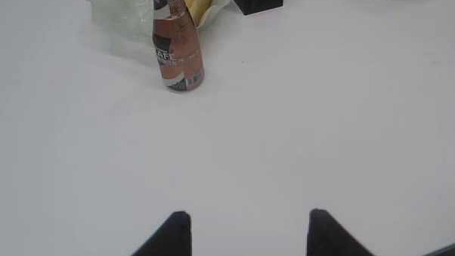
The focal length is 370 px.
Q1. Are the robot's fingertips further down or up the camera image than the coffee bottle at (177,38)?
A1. down

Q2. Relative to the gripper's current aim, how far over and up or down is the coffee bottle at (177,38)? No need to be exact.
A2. left by 8 cm / up by 3 cm

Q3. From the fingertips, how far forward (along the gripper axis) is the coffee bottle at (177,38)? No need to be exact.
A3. 36 cm

